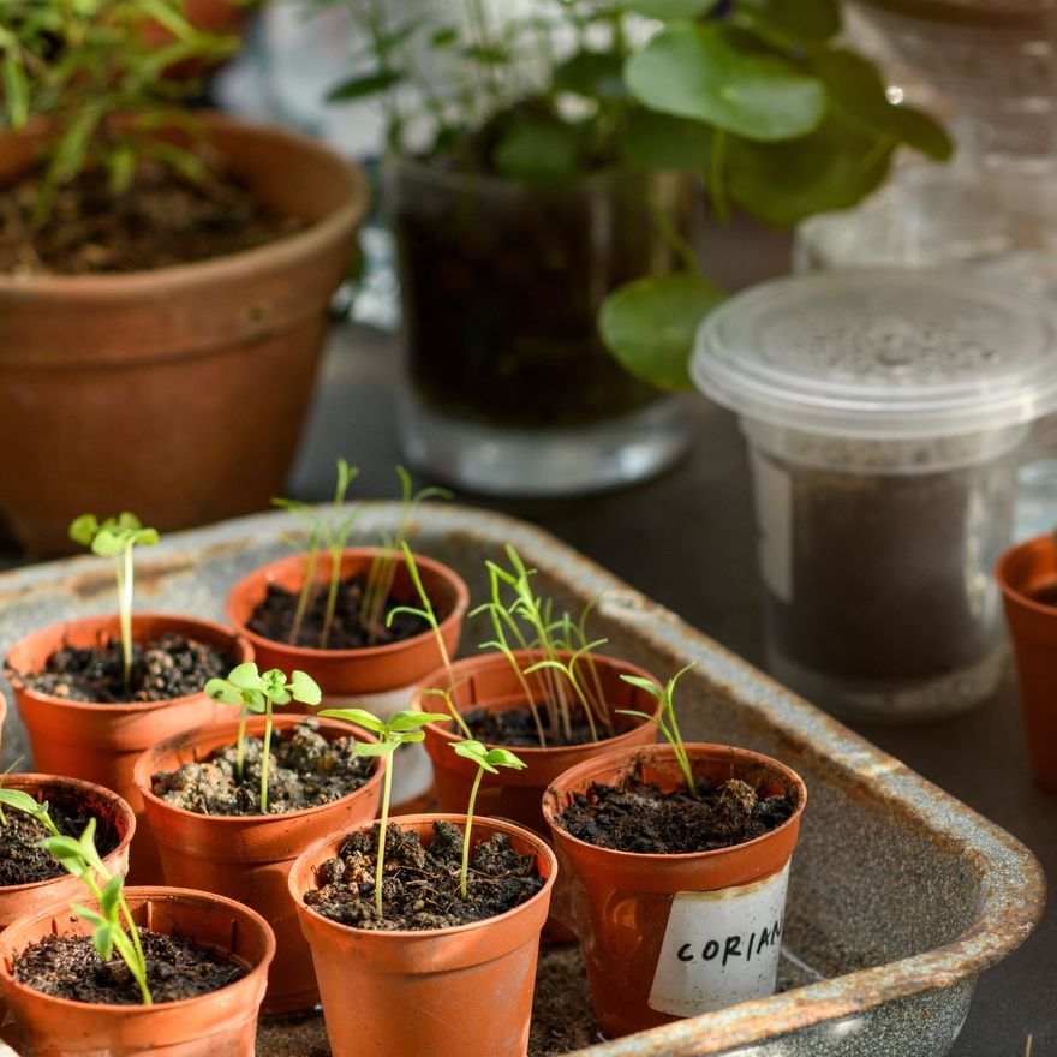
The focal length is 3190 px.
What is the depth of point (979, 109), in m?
1.059
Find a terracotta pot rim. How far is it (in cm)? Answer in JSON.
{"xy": [101, 282], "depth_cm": 105.0}
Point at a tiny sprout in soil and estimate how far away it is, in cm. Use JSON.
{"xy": [387, 750], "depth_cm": 78.2}
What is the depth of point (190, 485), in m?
1.110
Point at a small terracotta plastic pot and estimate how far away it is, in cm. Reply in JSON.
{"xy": [249, 849], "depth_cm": 81.1}
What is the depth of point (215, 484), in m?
1.116
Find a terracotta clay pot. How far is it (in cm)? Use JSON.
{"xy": [106, 347], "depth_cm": 106.2}
